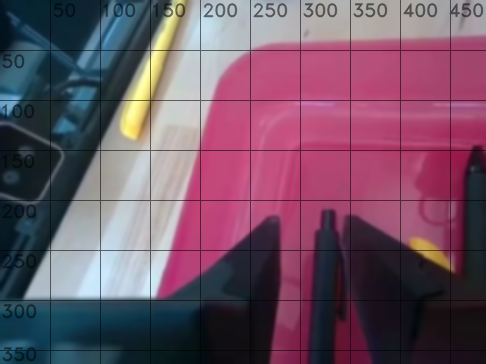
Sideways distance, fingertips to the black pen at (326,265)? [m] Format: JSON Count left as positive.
{"left_m": -0.005}

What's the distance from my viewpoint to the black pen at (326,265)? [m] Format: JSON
{"value_m": 0.122}

